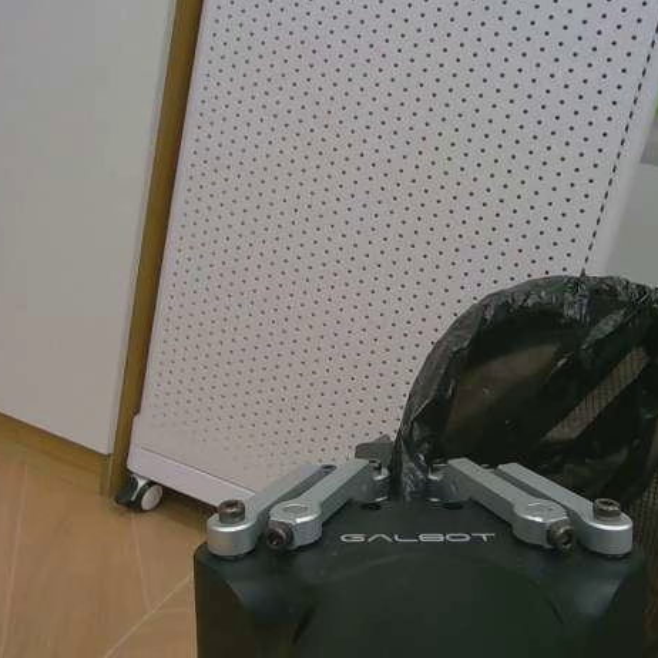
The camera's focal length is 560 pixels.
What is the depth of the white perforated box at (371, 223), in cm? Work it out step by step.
Real size ≈ 53.6 cm
Opposite edges: (175, 191), (603, 262)
Apparent size = sqrt((603 - 175)^2 + (262 - 191)^2) = 434 px
Distance from the camera = focal length * real size / apparent size = 560 * 53.6 / 434 = 69.2 cm
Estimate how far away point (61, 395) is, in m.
0.828
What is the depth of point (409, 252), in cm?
65.7
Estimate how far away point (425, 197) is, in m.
0.643
